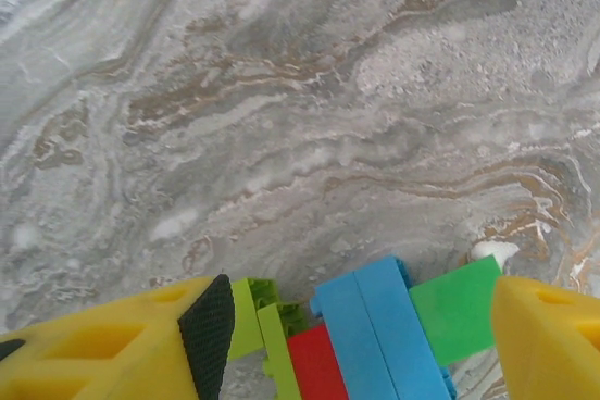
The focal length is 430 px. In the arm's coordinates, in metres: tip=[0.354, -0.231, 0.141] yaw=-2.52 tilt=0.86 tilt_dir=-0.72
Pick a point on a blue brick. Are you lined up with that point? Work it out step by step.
Blue brick: at (414, 370)
Where the gripper would land, going straight down: (416, 304)
Error right in the picture: about -0.002 m
Error up in the picture: about -0.025 m
Picture right, in the arm's axes = (cos(yaw), sin(yaw)) = (cos(-2.52), sin(-2.52)) = (-0.813, -0.582)
Picture up, in the arm's axes = (-sin(yaw), cos(yaw)) = (0.582, -0.813)
Move = error right * picture right + error up * picture up = -0.002 * (-0.813, -0.582) + (-0.025) * (0.582, -0.813) = (-0.013, 0.021) m
New position = tip + move = (0.354, -0.231) + (-0.013, 0.021) = (0.341, -0.210) m
Distance to move = sqrt((-0.013)^2 + 0.021^2) = 0.025 m
Lined up (within 0.02 m)? 0.025 >= 0.02, so no
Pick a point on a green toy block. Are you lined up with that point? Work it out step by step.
Green toy block: at (452, 302)
Where the gripper would land, going straight down: (416, 304)
Error right in the picture: about 0.015 m
Error up in the picture: about 0.000 m
Picture right, in the arm's axes = (cos(yaw), sin(yaw)) = (cos(-2.52), sin(-2.52)) = (-0.813, -0.582)
Picture up, in the arm's axes = (-sin(yaw), cos(yaw)) = (0.582, -0.813)
Move = error right * picture right + error up * picture up = 0.015 * (-0.813, -0.582) + 0.000 * (0.582, -0.813) = (-0.012, -0.009) m
New position = tip + move = (0.354, -0.231) + (-0.012, -0.009) = (0.342, -0.240) m
Distance to move = sqrt((-0.012)^2 + (-0.009)^2) = 0.015 m
Lined up (within 0.02 m)? 0.015 < 0.02, so yes
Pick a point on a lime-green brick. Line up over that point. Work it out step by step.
Lime-green brick: at (278, 362)
Where the gripper would land, going straight down: (416, 304)
Error right in the picture: about -0.060 m
Error up in the picture: about -0.024 m
Picture right, in the arm's axes = (cos(yaw), sin(yaw)) = (cos(-2.52), sin(-2.52)) = (-0.813, -0.582)
Picture up, in the arm's axes = (-sin(yaw), cos(yaw)) = (0.582, -0.813)
Move = error right * picture right + error up * picture up = -0.060 * (-0.813, -0.582) + (-0.024) * (0.582, -0.813) = (0.035, 0.054) m
New position = tip + move = (0.354, -0.231) + (0.035, 0.054) = (0.389, -0.177) m
Distance to move = sqrt(0.035^2 + 0.054^2) = 0.064 m
Lined up before the move (within 0.02 m)? 0.064 >= 0.02, so no
